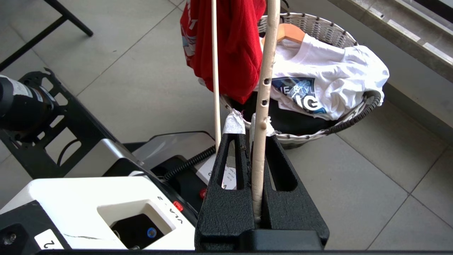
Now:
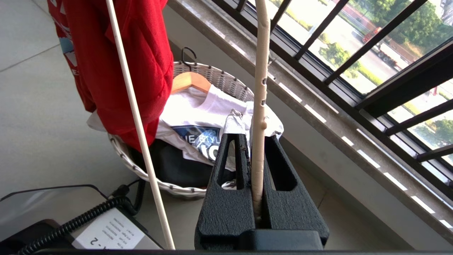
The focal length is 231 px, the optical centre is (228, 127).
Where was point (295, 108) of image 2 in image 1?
[409, 49]
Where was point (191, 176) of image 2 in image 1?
[287, 124]
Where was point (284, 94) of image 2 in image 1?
[395, 33]
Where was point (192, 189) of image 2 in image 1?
[288, 135]
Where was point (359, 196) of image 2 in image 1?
out of view
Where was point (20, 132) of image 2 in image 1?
[151, 93]
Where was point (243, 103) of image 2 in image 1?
[340, 49]
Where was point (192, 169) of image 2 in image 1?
[287, 118]
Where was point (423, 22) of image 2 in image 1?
out of view
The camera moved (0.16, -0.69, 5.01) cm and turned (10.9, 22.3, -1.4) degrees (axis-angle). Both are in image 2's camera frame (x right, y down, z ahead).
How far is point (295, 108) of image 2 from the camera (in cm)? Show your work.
Match in image 1: (409, 49)
Lens distortion: small
Corrected for the turn = (409, 49) rotated by (-10.9, -22.3, 1.4) degrees = (290, 108)
Disparity in x = 290 - 295 = -5 px, too small to triangulate
Depth ~ 78.7 cm
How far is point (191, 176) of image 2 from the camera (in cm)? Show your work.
Match in image 1: (287, 124)
Lens distortion: small
Corrected for the turn = (287, 124) rotated by (-10.9, -22.3, 1.4) degrees = (195, 169)
Disparity in y = 169 - 176 = -7 px, too small to triangulate
Depth ~ 51.1 cm
